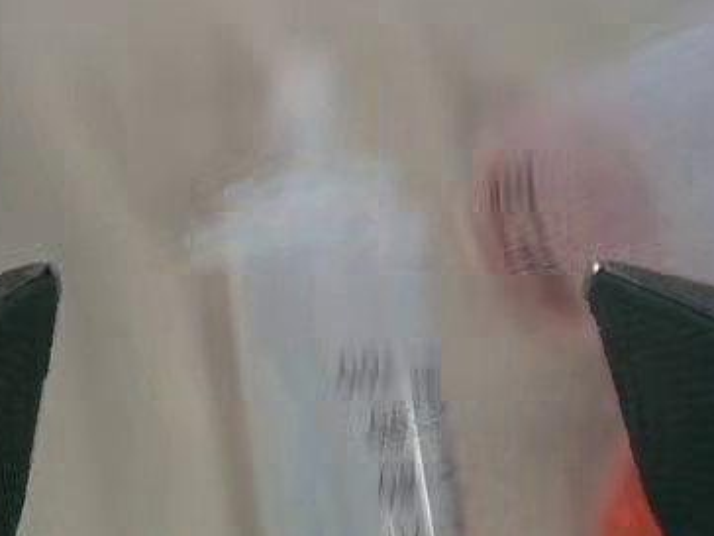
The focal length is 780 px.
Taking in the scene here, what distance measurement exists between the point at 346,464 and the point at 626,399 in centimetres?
7.6

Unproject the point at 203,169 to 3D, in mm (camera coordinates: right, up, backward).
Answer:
(-32, 21, -159)

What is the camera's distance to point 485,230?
19.3 cm

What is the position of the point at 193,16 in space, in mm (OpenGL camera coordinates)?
(-37, 57, -169)

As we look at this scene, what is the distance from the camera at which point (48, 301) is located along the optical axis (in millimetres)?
91

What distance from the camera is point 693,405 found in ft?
0.268

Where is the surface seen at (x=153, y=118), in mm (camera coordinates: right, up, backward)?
(-42, 31, -157)

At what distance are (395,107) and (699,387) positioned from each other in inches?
4.88

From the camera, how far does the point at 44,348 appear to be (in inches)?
3.52

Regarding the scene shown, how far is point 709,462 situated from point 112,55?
0.131 meters

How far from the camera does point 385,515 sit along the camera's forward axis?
6.34 inches

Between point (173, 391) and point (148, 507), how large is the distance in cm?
2.2

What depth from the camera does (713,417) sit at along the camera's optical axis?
7.8 centimetres

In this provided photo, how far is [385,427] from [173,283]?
0.175 feet

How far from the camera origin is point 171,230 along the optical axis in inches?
6.02

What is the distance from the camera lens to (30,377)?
83 millimetres

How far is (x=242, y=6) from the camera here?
0.177 m

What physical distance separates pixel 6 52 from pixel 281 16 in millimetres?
66
